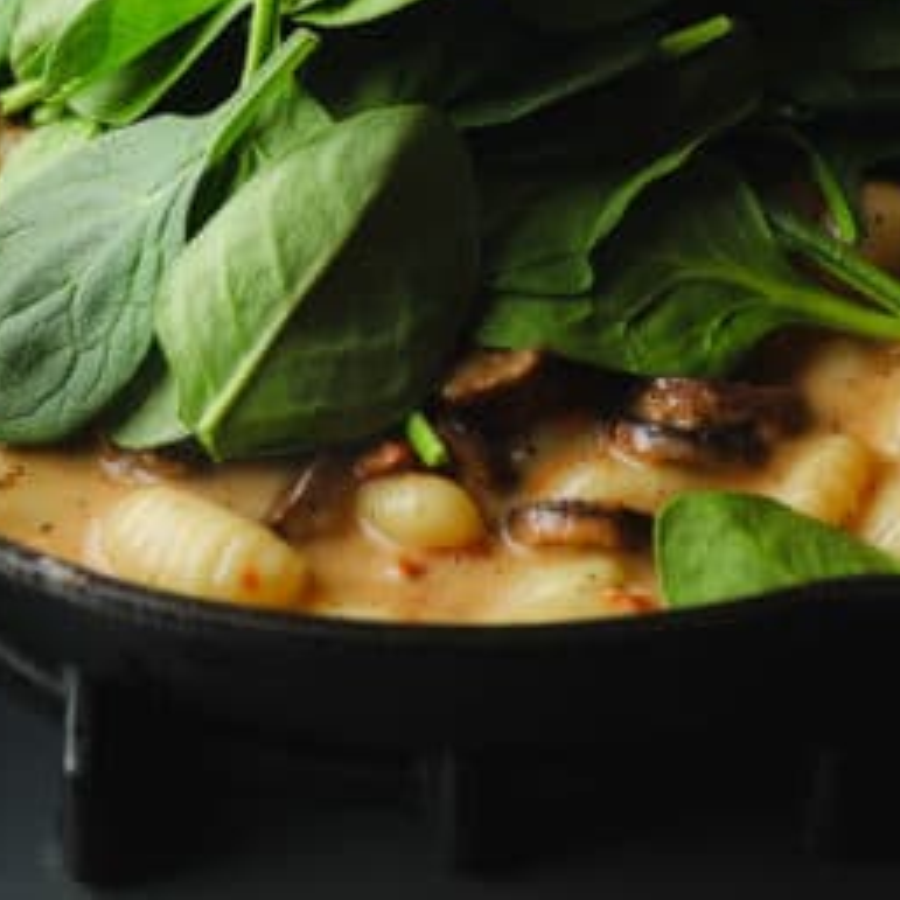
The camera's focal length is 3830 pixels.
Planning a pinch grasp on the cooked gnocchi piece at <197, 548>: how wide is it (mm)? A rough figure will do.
~16 mm.
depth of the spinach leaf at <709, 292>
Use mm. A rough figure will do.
~673 mm.
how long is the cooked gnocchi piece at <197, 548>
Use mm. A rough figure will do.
~36 mm.
